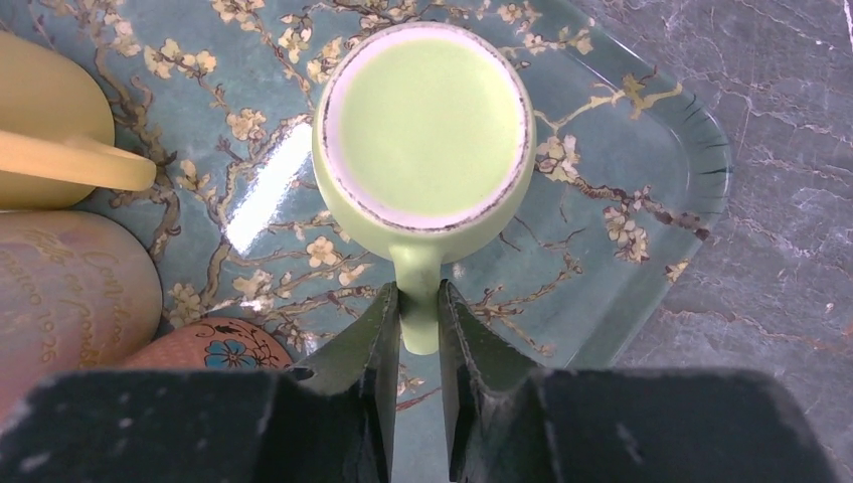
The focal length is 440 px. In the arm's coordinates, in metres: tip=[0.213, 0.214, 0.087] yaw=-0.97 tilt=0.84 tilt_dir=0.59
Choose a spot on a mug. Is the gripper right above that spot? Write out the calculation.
Mug: at (424, 140)
Going straight down, the gripper lands at: (419, 291)
Error right in the image ≈ 0.001 m
Error up in the image ≈ 0.046 m
Image right, in the arm's axes = (cos(yaw), sin(yaw)) = (cos(-0.97), sin(-0.97)) = (0.565, -0.825)
Image up, in the arm's axes = (-sin(yaw), cos(yaw)) = (0.825, 0.565)
Move = error right × image right + error up × image up = 0.001 × (0.565, -0.825) + 0.046 × (0.825, 0.565) = (0.039, 0.025) m
Target = tip + move = (0.213, 0.214) + (0.039, 0.025) = (0.252, 0.239) m
Distance to move = √(0.039² + 0.025²) = 0.046 m
Lined up (within 0.02 m)? 0.046 ≥ 0.02, so no
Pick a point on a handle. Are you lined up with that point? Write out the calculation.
Handle: at (80, 161)
Going straight down, the gripper lands at: (419, 291)
Error right in the image ≈ -0.129 m
Error up in the image ≈ 0.047 m
Image right, in the arm's axes = (cos(yaw), sin(yaw)) = (cos(-0.97), sin(-0.97)) = (0.565, -0.825)
Image up, in the arm's axes = (-sin(yaw), cos(yaw)) = (0.825, 0.565)
Move = error right × image right + error up × image up = -0.129 × (0.565, -0.825) + 0.047 × (0.825, 0.565) = (-0.034, 0.133) m
Target = tip + move = (0.213, 0.214) + (-0.034, 0.133) = (0.179, 0.347) m
Distance to move = √((-0.034)² + 0.133²) = 0.137 m
Lined up (within 0.02 m)? 0.137 ≥ 0.02, so no
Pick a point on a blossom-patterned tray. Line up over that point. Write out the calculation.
Blossom-patterned tray: at (211, 69)
Going straight down, the gripper lands at: (419, 291)
Error right in the image ≈ -0.103 m
Error up in the image ≈ 0.100 m
Image right, in the arm's axes = (cos(yaw), sin(yaw)) = (cos(-0.97), sin(-0.97)) = (0.565, -0.825)
Image up, in the arm's axes = (-sin(yaw), cos(yaw)) = (0.825, 0.565)
Move = error right × image right + error up × image up = -0.103 × (0.565, -0.825) + 0.100 × (0.825, 0.565) = (0.024, 0.141) m
Target = tip + move = (0.213, 0.214) + (0.024, 0.141) = (0.237, 0.355) m
Distance to move = √(0.024² + 0.141²) = 0.143 m
Already lined up (within 0.02 m)? 0.143 ≥ 0.02, so no
